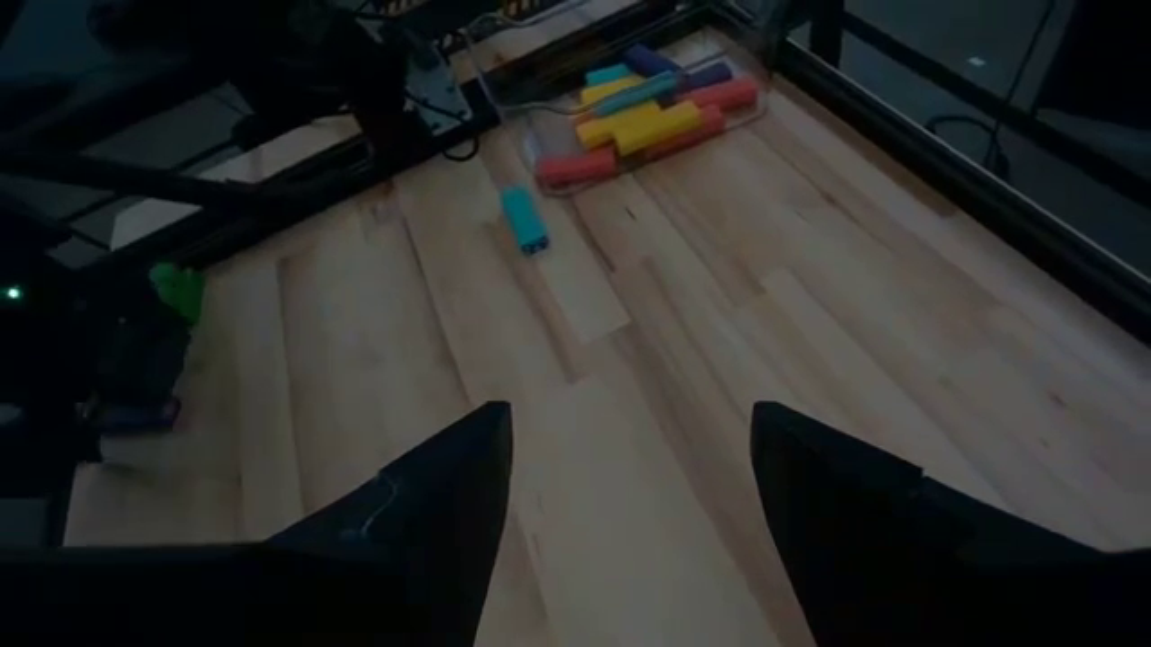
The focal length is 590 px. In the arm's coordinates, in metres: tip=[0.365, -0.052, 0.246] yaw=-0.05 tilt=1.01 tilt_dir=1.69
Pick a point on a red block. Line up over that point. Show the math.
Red block: pixel (585, 168)
Where the gripper would land: (729, 638)
Error right in the picture ≈ -0.071 m
Error up in the picture ≈ 0.378 m
Picture right, in the arm's axes = (cos(yaw), sin(yaw)) = (cos(-0.05), sin(-0.05)) = (0.999, -0.050)
Picture up, in the arm's axes = (-sin(yaw), cos(yaw)) = (0.050, 0.999)
Move = error right × picture right + error up × picture up = -0.071 × (0.999, -0.050) + 0.378 × (0.050, 0.999) = (-0.052, 0.381) m
Goal = tip + move = (0.365, -0.052) + (-0.052, 0.381) = (0.313, 0.329) m
Distance to move = √((-0.052)² + 0.381²) = 0.385 m
Lined up to begin with (within 0.02 m)? 0.385 ≥ 0.02, so no
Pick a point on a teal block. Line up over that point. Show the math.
Teal block: pixel (526, 223)
Where the gripper would land: (729, 638)
Error right in the picture ≈ -0.124 m
Error up in the picture ≈ 0.323 m
Picture right, in the arm's axes = (cos(yaw), sin(yaw)) = (cos(-0.05), sin(-0.05)) = (0.999, -0.050)
Picture up, in the arm's axes = (-sin(yaw), cos(yaw)) = (0.050, 0.999)
Move = error right × picture right + error up × picture up = -0.124 × (0.999, -0.050) + 0.323 × (0.050, 0.999) = (-0.108, 0.329) m
Goal = tip + move = (0.365, -0.052) + (-0.108, 0.329) = (0.257, 0.277) m
Distance to move = √((-0.108)² + 0.329²) = 0.346 m
Lined up to begin with (within 0.02 m)? 0.346 ≥ 0.02, so no
